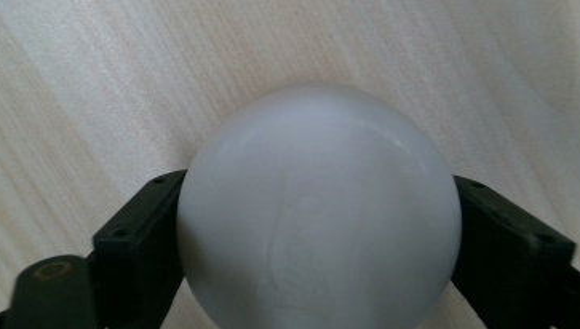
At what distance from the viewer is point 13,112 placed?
0.334ft

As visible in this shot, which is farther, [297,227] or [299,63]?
[299,63]

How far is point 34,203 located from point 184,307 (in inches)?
2.35

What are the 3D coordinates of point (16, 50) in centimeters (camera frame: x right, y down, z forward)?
(-8.0, -3.3, 9.8)

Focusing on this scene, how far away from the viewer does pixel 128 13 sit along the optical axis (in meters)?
0.097

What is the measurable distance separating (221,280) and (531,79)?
105 mm

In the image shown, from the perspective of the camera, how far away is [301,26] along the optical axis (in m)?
0.100

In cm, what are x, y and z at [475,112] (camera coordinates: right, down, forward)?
(5.6, -1.6, 10.7)

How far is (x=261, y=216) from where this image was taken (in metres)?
0.069

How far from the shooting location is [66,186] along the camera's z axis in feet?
0.352

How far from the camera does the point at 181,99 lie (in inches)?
4.05

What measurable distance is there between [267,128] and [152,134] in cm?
5.3

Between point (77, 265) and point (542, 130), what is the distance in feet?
0.426

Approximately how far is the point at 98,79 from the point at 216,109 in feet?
0.118

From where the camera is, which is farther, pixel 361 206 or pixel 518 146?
pixel 518 146

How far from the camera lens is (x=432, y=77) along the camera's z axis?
105 millimetres

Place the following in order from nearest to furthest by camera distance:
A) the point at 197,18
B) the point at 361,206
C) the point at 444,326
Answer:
the point at 361,206, the point at 197,18, the point at 444,326

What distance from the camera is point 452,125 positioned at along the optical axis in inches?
4.25

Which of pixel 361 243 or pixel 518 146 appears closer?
pixel 361 243

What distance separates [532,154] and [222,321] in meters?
0.105

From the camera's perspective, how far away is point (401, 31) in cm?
10.1

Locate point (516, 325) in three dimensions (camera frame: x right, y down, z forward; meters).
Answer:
(0.044, 0.031, 0.068)

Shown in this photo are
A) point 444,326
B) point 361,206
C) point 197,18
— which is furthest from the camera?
point 444,326
